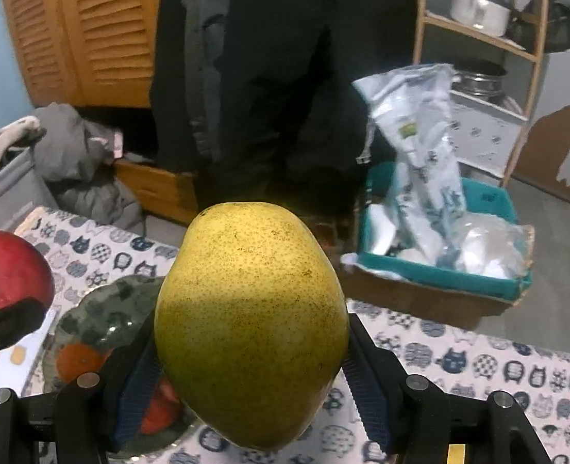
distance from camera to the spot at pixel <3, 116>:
77.4 cm
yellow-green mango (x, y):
<250, 323>
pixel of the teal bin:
<436, 276>
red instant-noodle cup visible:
no
